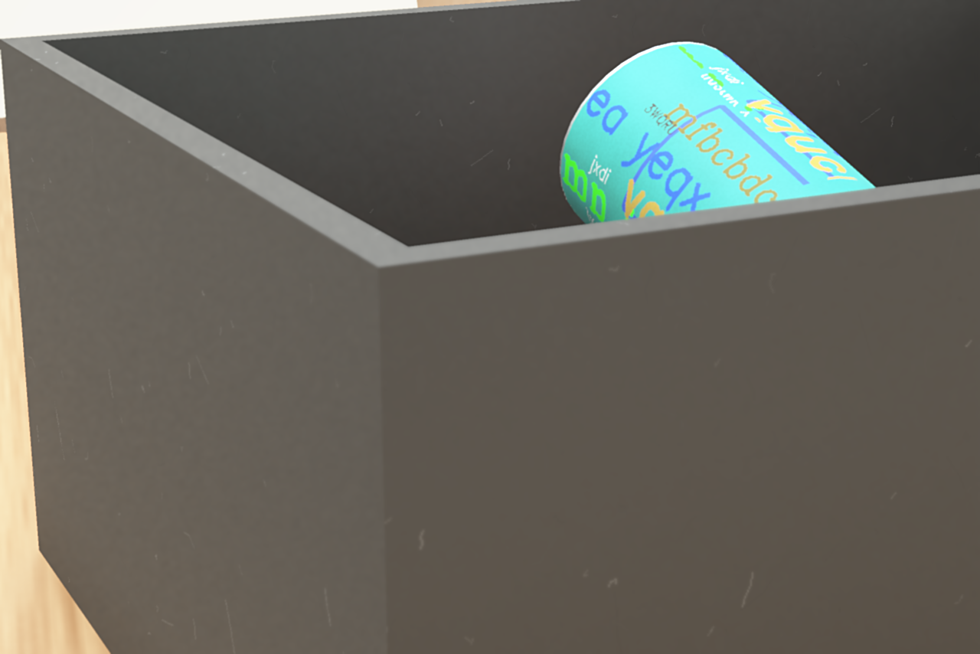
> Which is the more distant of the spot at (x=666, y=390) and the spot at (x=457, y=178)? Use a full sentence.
Checking the spot at (x=666, y=390) against the spot at (x=457, y=178), the farther from the camera turns out to be the spot at (x=457, y=178).
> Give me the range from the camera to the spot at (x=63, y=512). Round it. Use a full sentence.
The spot at (x=63, y=512) lies at roughly 25 inches from the camera.
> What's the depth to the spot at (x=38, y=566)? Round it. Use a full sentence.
The spot at (x=38, y=566) has a depth from the camera of 26 inches.
